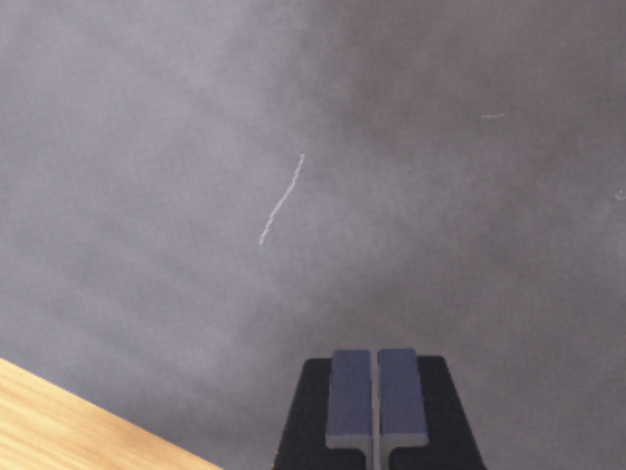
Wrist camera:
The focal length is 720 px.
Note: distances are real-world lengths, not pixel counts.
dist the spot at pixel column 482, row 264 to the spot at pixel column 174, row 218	0.05 m
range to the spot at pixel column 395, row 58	0.11 m
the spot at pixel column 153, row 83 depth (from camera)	0.11 m
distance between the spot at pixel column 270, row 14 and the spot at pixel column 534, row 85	0.04 m
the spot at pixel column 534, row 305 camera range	0.12 m
